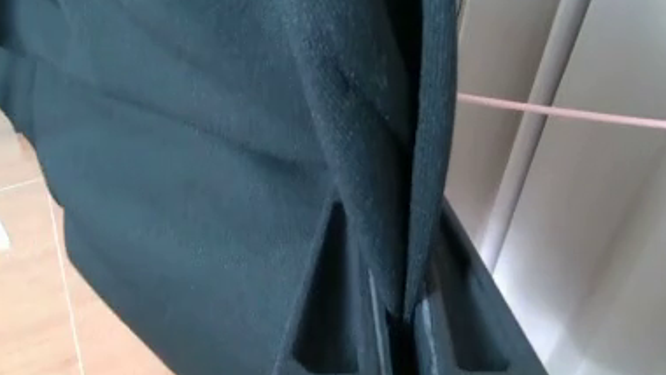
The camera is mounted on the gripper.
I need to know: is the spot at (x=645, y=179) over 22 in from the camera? yes
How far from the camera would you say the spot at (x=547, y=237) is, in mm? 933 mm
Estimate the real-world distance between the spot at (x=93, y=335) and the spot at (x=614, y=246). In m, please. 1.088 m
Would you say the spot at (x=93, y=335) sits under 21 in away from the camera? no
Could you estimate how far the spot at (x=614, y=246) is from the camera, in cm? 81.9 cm
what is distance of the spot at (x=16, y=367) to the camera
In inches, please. 46.7 in
